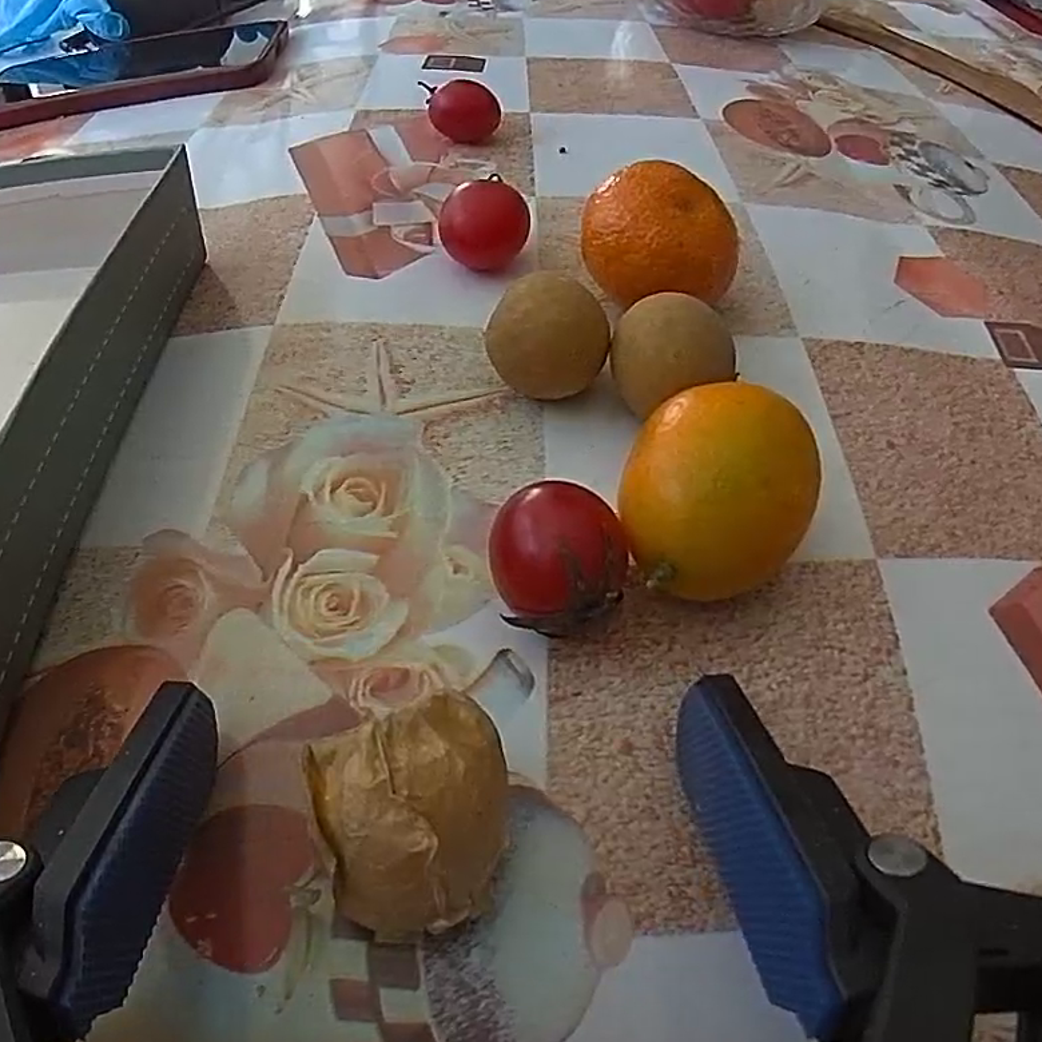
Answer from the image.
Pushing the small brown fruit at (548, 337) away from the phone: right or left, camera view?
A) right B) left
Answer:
A
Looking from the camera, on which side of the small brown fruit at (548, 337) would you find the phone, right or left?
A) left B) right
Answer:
A
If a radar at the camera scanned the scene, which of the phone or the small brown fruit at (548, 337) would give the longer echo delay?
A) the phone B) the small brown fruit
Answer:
A
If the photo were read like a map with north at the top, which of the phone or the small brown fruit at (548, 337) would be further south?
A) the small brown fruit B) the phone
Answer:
A
